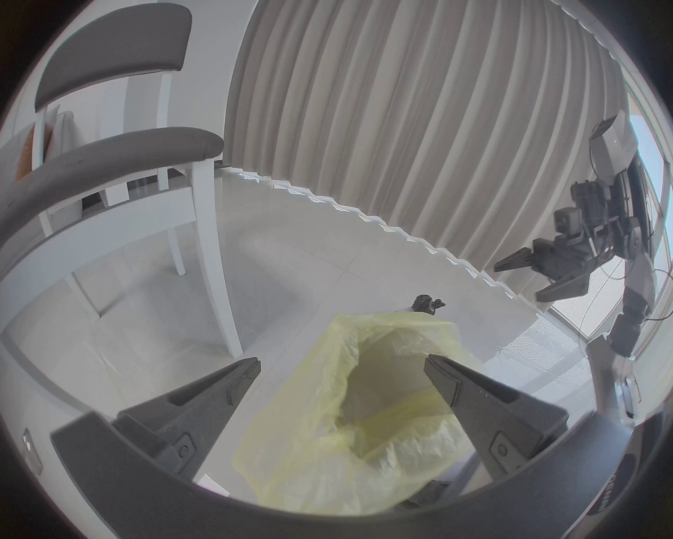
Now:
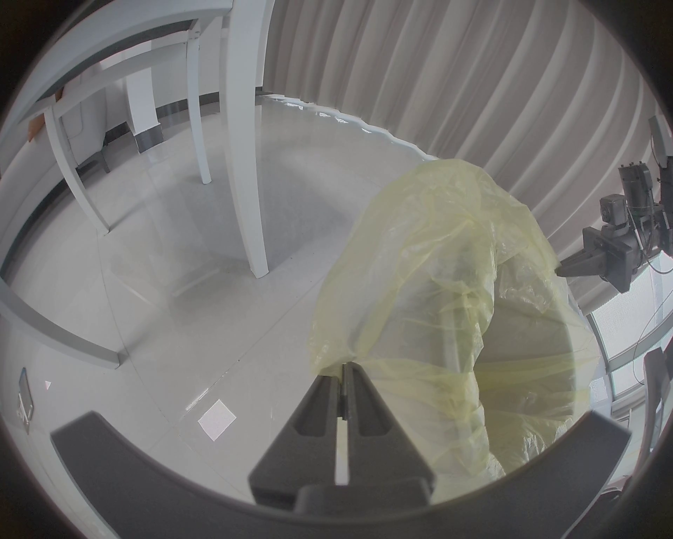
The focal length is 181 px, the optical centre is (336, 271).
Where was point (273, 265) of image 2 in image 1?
[245, 346]
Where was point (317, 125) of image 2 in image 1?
[273, 199]
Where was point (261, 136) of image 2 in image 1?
[223, 220]
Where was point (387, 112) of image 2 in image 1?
[331, 181]
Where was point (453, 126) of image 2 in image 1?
[387, 186]
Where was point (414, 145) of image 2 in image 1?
[356, 208]
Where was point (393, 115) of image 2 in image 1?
[336, 184]
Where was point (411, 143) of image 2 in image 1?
[353, 207]
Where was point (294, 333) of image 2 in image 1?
[268, 396]
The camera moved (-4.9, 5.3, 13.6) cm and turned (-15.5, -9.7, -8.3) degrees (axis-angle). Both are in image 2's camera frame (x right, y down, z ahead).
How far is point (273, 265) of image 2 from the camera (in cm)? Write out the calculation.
Same point in image 1: (245, 346)
Lens distortion: too large to triangulate
Depth by eye ≈ 35.0 cm
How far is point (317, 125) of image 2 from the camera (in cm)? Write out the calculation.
Same point in image 1: (273, 199)
Lens distortion: too large to triangulate
Depth by eye ≈ 90.0 cm
